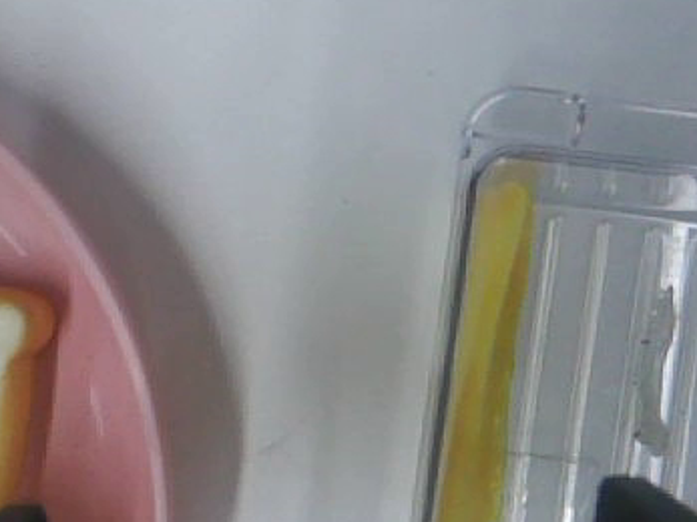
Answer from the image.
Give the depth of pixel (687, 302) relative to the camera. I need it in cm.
I'd estimate 23.4 centimetres.

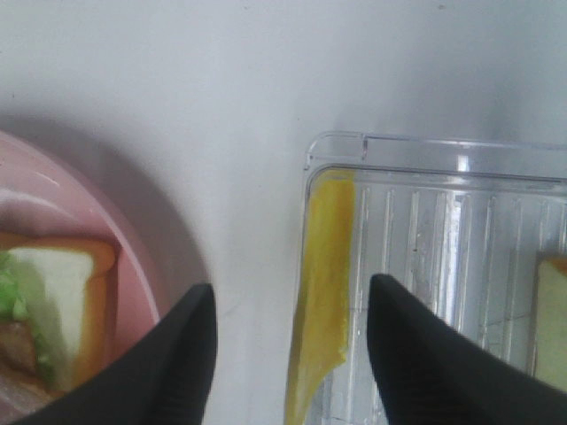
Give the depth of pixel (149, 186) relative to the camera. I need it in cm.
I'd estimate 20.5 centimetres.

